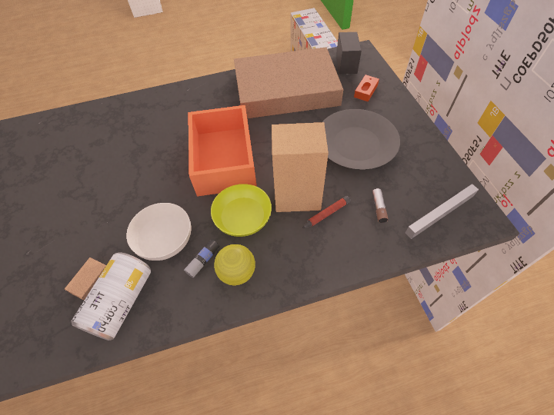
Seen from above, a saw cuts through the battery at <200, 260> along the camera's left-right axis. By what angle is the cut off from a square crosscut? about 38 deg
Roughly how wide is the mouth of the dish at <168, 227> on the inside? about 0.11 meters
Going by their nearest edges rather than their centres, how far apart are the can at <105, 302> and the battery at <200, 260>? about 0.05 meters
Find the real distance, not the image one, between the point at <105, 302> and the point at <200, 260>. about 0.15 meters
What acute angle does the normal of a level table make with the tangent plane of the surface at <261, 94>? about 90 deg
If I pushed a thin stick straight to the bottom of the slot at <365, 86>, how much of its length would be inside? about 0.01 meters
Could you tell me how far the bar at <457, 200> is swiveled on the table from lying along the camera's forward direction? about 60 deg
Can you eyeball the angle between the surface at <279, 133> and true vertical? about 90 deg
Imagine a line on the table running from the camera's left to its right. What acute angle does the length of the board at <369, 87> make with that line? about 61 deg
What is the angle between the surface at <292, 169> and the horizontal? about 90 deg
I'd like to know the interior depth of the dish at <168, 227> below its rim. about 0.03 meters
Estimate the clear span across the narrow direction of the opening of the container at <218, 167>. about 0.10 meters
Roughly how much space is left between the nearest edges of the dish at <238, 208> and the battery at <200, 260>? about 0.02 meters
